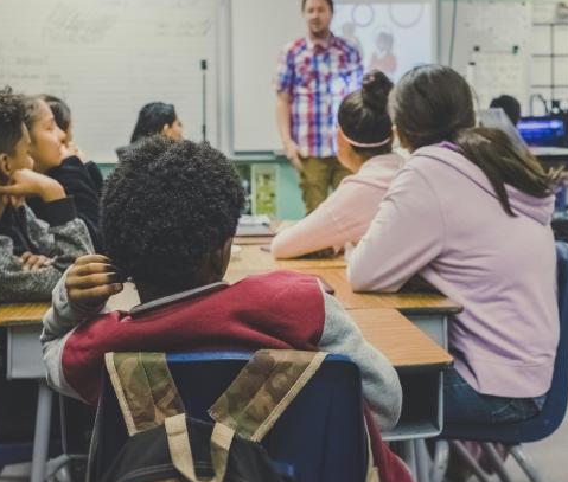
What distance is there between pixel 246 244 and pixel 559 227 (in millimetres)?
2299

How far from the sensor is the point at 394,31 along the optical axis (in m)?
6.21

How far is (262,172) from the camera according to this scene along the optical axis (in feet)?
20.2

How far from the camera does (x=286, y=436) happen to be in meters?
1.05

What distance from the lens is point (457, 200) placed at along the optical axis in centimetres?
197

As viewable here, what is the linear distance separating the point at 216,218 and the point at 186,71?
5.10 metres

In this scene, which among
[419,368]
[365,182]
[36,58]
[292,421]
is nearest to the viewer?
[292,421]

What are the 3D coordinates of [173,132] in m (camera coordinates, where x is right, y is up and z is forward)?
(-0.46, 0.46, 3.91)

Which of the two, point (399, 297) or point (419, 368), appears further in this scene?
point (399, 297)

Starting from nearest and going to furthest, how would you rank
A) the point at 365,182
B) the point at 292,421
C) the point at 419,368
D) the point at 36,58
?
the point at 292,421
the point at 419,368
the point at 365,182
the point at 36,58

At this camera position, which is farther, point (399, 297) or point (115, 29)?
point (115, 29)

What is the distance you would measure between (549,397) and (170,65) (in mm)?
4549

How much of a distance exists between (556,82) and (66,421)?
18.0 ft

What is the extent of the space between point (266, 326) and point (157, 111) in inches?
114

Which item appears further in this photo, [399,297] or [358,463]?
[399,297]

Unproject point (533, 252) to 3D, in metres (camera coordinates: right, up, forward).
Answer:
(0.53, -0.03, 1.96)

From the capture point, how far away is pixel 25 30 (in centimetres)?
594

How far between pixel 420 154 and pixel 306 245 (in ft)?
2.05

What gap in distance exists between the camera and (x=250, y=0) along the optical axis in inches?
239

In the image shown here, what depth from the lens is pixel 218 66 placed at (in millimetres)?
6103

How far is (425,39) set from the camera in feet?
20.5

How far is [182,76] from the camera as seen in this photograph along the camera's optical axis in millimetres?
6082

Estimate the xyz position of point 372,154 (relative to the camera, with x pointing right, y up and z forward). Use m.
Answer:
(0.26, 0.25, 2.65)
